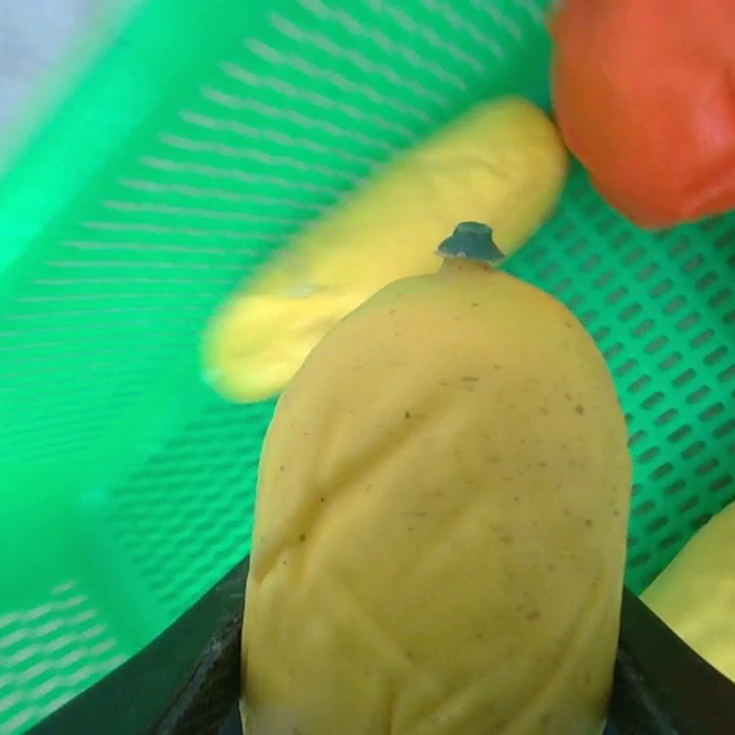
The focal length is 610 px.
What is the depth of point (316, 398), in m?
0.077
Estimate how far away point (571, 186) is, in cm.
18.9
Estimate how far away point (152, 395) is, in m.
0.222
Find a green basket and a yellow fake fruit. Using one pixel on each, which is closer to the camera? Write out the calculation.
Green basket: at (92, 470), depth ~ 24.1 cm
Yellow fake fruit: at (446, 473), depth ~ 6.8 cm
Comparison: 6.8 < 24.1
Closer: yellow fake fruit
